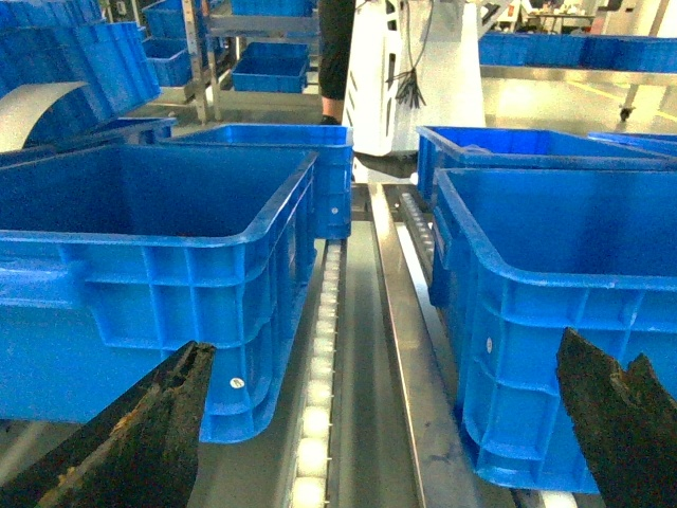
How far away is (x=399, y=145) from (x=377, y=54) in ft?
0.962

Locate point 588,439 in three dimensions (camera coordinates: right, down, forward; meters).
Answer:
(0.051, 0.039, 0.090)

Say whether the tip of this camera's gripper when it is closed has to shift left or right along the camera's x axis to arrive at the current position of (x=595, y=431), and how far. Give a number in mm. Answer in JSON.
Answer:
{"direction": "right", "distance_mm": 43}

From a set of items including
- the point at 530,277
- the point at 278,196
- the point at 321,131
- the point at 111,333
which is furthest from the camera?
the point at 321,131

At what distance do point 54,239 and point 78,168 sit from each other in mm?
388

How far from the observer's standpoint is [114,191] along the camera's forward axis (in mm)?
648

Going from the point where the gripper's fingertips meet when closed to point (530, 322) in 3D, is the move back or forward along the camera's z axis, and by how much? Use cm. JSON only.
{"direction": "forward", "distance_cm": 14.0}

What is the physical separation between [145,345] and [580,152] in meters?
0.924

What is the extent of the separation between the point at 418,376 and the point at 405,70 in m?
1.146

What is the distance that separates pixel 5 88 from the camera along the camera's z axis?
2.220 ft

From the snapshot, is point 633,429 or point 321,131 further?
point 321,131

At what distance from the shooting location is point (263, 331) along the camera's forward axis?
1.069ft

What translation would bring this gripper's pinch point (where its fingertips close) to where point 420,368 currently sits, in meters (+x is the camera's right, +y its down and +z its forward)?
(0.060, 0.081, 0.304)

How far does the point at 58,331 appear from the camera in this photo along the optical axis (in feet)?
0.937

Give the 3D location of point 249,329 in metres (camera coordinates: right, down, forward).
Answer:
(-0.070, 0.048, 0.298)

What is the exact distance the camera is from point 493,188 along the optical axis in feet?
1.747

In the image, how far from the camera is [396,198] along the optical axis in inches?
42.71

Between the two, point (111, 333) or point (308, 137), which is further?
point (308, 137)

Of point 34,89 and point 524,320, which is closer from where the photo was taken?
point 524,320

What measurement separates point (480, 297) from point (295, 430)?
0.199 m

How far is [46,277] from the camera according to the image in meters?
0.250

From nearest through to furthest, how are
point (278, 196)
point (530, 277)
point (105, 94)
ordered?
point (530, 277) < point (278, 196) < point (105, 94)

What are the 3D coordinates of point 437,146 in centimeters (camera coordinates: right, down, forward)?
(16.2, -20.9, 77.8)

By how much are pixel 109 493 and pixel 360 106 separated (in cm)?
146.7

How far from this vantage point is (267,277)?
30.8 centimetres

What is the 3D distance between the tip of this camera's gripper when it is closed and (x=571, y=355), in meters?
0.046

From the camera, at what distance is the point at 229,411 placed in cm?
30.3
